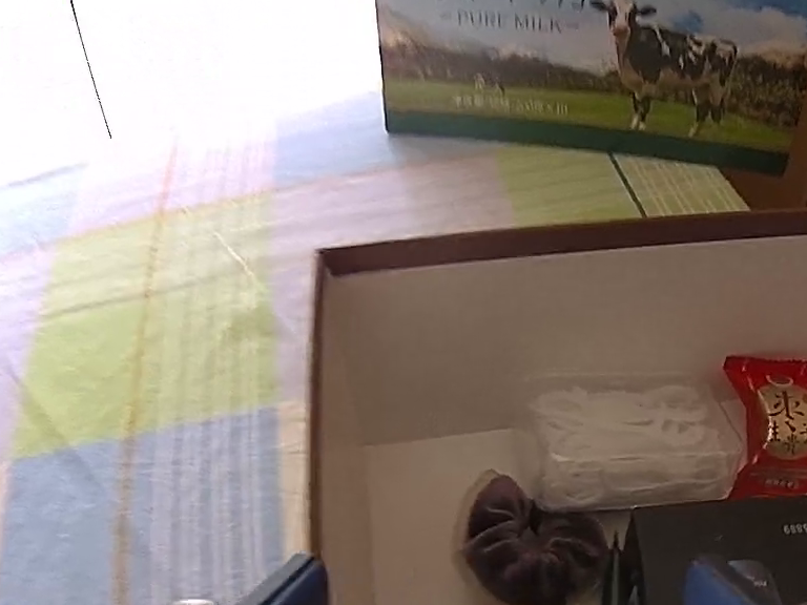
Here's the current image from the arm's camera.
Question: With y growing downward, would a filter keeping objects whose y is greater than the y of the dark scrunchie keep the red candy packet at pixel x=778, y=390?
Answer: no

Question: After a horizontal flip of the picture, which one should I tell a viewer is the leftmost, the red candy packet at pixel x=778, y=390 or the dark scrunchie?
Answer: the red candy packet

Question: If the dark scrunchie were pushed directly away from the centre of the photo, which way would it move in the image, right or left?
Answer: right

